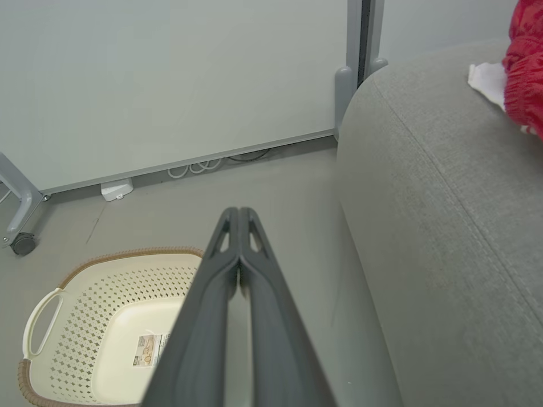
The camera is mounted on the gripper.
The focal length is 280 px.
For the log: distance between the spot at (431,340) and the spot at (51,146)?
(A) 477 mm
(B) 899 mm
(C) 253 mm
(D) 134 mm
B
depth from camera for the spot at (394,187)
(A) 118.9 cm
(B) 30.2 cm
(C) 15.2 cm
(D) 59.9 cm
B
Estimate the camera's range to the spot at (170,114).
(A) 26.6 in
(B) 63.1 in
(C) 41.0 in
A
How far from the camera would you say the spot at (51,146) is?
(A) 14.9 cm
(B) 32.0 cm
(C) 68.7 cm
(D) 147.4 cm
C
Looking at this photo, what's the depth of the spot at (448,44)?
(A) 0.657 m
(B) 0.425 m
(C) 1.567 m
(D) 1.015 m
A
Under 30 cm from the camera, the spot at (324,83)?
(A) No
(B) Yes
A
